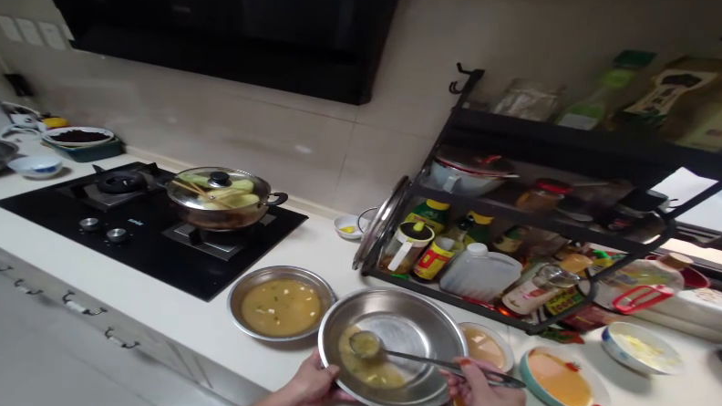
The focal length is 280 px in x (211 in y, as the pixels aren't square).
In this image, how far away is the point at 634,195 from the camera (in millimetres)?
526

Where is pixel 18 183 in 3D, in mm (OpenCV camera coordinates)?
(-1131, -89, 783)

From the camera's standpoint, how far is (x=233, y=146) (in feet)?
4.064

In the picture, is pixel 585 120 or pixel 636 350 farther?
pixel 636 350

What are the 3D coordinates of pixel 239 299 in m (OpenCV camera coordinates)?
(-0.253, 0.265, 0.532)

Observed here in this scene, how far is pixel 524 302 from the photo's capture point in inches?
24.94

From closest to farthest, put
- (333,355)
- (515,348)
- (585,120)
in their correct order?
(333,355) → (585,120) → (515,348)

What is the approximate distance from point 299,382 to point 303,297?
0.235 m

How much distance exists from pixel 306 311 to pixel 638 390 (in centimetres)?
69.3

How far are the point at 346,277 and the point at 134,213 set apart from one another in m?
0.679

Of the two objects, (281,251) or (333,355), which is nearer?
(333,355)

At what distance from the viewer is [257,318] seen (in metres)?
0.507

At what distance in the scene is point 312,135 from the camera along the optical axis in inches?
46.76

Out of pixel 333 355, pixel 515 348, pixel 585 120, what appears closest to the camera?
pixel 333 355

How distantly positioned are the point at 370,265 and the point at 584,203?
461 millimetres

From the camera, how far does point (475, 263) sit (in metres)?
0.645

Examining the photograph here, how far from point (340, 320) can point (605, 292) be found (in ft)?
1.831

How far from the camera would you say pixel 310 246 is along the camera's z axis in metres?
0.780

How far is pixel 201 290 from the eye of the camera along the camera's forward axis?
1.844 feet

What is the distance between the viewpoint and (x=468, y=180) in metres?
0.555

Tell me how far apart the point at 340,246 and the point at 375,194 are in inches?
12.06

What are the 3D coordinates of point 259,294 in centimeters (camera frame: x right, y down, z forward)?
(-21.8, 25.8, 55.8)

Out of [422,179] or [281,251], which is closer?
[422,179]
